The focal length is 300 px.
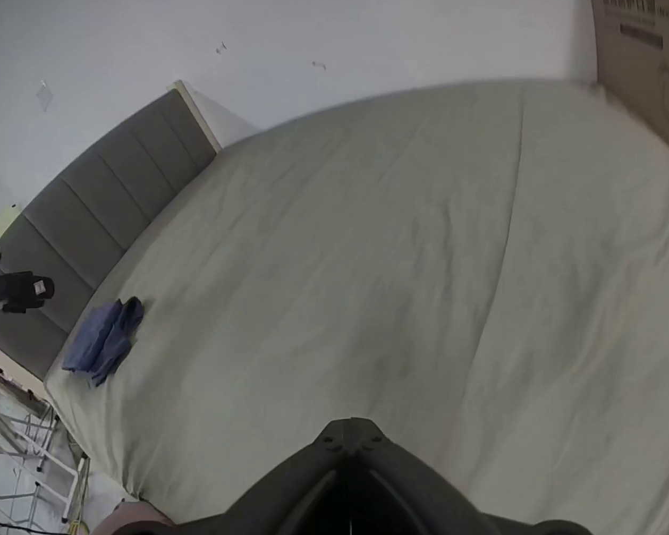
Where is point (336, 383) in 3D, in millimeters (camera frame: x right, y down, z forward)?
(1, 112, 278)

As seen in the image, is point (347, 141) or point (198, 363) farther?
point (347, 141)

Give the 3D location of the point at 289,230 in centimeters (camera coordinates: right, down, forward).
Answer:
(-7.4, -6.2, 49.8)

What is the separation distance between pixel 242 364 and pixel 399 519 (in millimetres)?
315

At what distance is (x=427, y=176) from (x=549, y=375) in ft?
1.179

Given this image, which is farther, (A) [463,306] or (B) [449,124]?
(B) [449,124]

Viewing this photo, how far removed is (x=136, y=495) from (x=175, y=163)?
1108 millimetres

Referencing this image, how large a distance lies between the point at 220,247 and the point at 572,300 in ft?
1.830

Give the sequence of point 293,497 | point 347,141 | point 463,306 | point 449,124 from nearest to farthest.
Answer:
point 293,497, point 463,306, point 449,124, point 347,141

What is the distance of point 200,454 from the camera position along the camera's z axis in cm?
26.9

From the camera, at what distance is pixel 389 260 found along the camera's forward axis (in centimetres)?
36.7

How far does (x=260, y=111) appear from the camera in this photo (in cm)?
111.2

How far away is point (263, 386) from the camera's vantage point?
0.305 meters

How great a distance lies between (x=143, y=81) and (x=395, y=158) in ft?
4.324

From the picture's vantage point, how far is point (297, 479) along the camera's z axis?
6.6cm

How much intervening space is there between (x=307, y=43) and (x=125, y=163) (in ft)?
2.416

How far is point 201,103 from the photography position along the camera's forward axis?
1.126 meters

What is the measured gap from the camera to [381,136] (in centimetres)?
65.2

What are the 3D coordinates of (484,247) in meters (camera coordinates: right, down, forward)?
(0.176, -0.027, 0.327)

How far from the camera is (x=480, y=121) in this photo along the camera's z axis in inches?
22.21

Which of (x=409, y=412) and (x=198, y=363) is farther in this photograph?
(x=198, y=363)

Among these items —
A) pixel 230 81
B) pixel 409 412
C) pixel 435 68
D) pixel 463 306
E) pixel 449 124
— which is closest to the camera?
pixel 409 412

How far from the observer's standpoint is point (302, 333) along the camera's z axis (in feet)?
1.106
